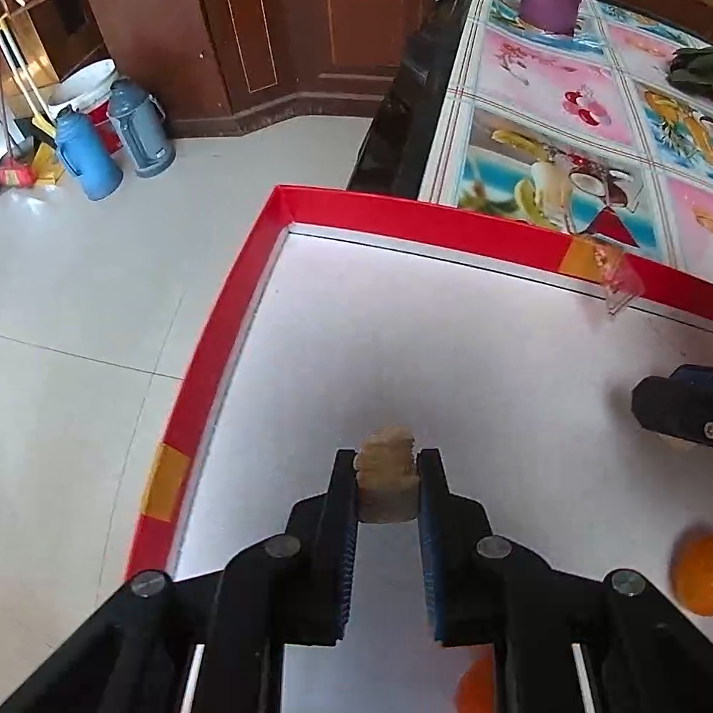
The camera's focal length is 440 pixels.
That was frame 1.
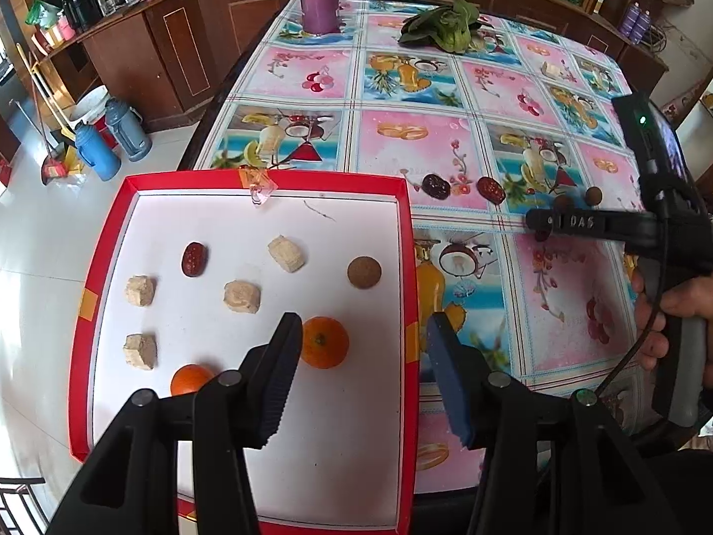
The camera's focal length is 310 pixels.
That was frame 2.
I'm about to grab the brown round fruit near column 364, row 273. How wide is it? Around 24 millimeters, I'd say.
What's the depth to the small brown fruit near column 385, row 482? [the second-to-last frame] Roughly 104 millimeters.
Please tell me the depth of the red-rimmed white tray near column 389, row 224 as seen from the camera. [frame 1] Roughly 181 millimeters from the viewpoint.
